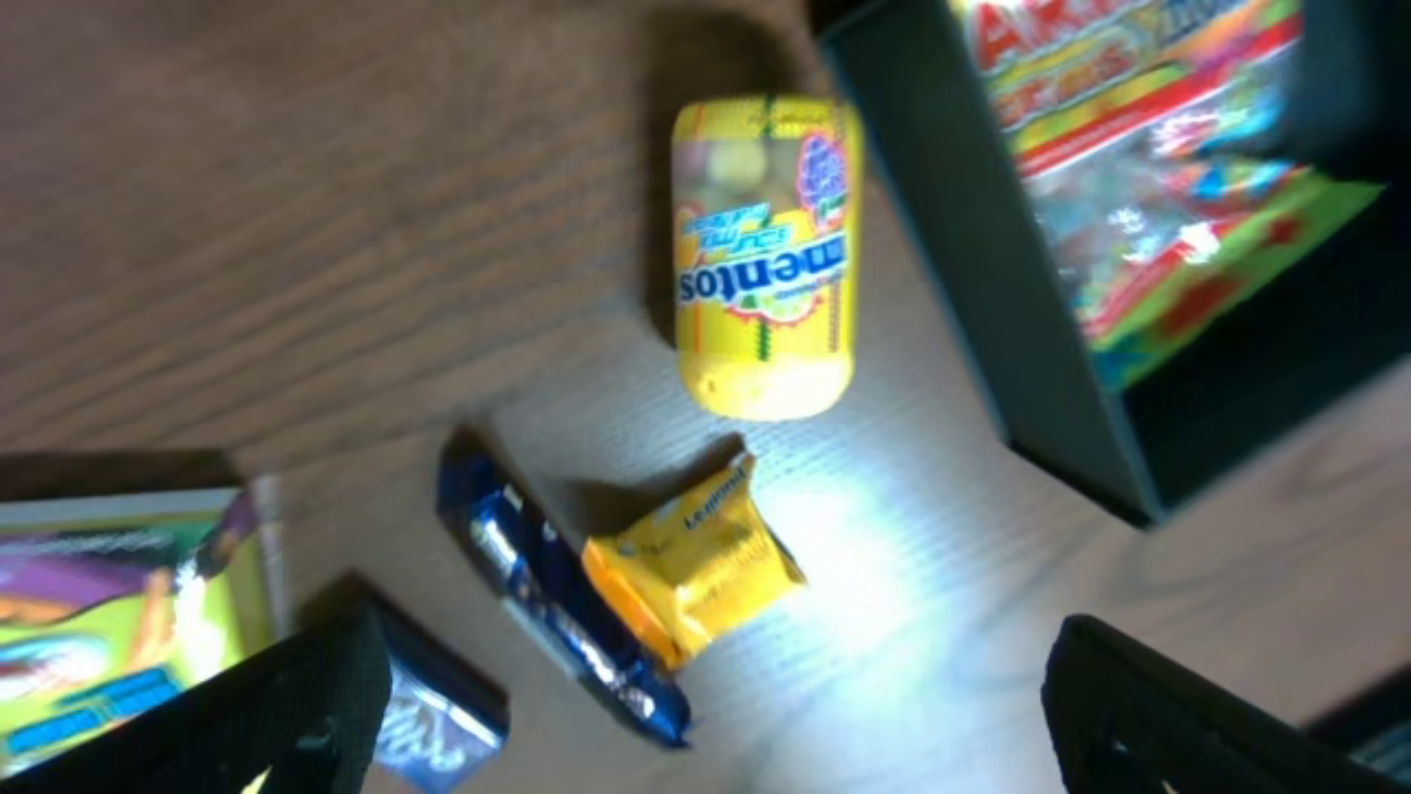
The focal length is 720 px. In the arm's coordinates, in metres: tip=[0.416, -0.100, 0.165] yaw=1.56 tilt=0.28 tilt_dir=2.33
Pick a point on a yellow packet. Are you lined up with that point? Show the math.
Yellow packet: pixel (688, 574)
Spot straight below the gripper: (610, 367)
Error right in the picture ≈ 0.024 m
Error up in the picture ≈ -0.068 m
Picture right, in the arm's axes = (cos(yaw), sin(yaw)) = (cos(1.56), sin(1.56)) = (0.011, 1.000)
Picture up, in the arm's axes = (-sin(yaw), cos(yaw)) = (-1.000, 0.011)
Move = error right × picture right + error up × picture up = 0.024 × (0.011, 1.000) + (-0.068) × (-1.000, 0.011) = (0.068, 0.023) m
Goal = tip + move = (0.416, -0.100) + (0.068, 0.023) = (0.484, -0.077) m
Distance to move = √(0.068² + 0.023²) = 0.072 m
Lined up (within 0.02 m)? 0.072 ≥ 0.02, so no
